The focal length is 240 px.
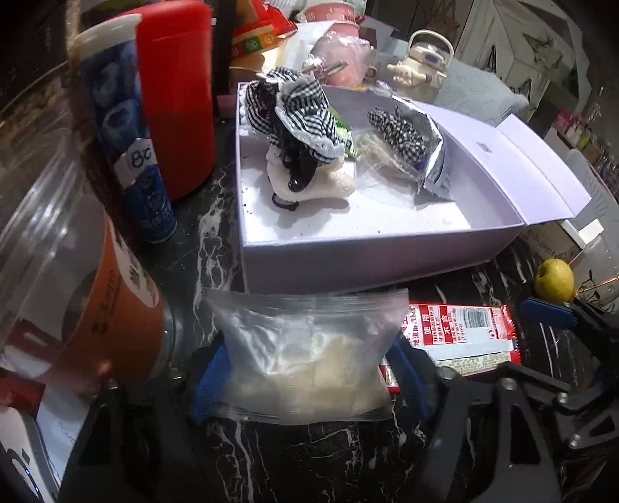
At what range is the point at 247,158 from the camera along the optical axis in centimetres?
20.2

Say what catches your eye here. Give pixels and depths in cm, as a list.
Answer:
- dark marbled desk (329, 457): 9.3 cm
- open lilac box (348, 255): 10.7 cm

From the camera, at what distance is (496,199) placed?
0.17 metres

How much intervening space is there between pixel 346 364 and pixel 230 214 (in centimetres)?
13.3

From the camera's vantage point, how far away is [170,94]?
0.323 feet

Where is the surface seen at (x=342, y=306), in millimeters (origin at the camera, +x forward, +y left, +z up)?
(93, -14, -18)

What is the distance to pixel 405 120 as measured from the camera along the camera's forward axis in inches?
7.76

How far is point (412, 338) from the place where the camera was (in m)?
0.13

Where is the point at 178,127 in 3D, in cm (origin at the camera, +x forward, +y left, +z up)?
(12.1, 8.6, 8.9)

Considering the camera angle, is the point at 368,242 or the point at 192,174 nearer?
the point at 368,242

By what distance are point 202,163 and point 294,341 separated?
0.15m

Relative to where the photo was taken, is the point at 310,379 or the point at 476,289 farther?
the point at 476,289

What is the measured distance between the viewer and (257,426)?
9.8 centimetres

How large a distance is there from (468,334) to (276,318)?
0.14m

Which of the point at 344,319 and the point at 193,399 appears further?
the point at 344,319

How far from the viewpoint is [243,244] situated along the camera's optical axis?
86 mm

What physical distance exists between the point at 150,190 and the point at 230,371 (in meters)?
0.11

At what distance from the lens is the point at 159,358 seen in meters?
0.10
